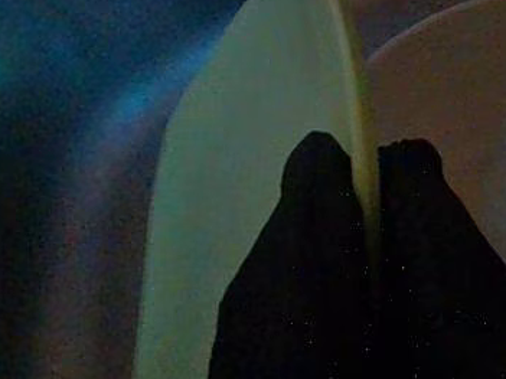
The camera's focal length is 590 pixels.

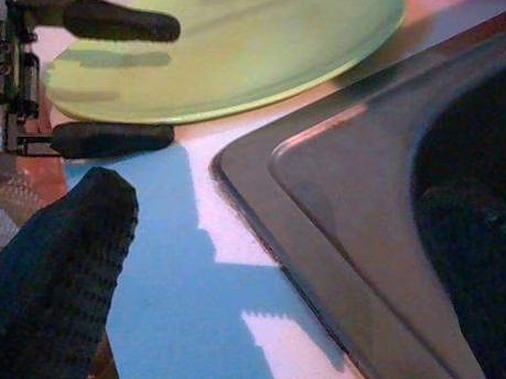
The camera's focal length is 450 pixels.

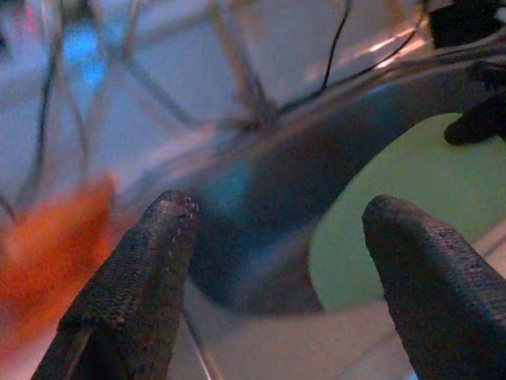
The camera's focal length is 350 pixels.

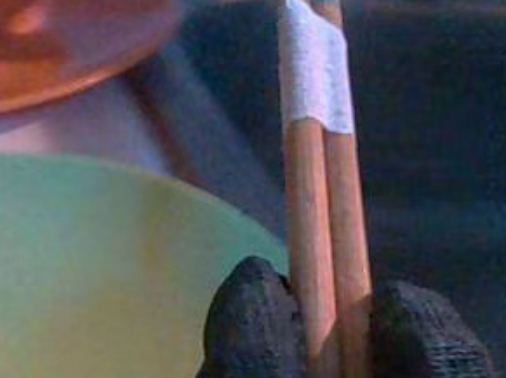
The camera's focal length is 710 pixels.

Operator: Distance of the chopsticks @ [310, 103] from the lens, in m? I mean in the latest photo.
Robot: about 0.116 metres
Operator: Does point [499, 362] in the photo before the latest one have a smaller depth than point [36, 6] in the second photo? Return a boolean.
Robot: true
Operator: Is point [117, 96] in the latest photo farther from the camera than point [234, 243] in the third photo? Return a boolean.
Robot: false
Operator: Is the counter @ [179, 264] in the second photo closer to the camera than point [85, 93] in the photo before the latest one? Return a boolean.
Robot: true
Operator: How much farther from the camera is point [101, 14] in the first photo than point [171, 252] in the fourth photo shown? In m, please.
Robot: 0.181 metres
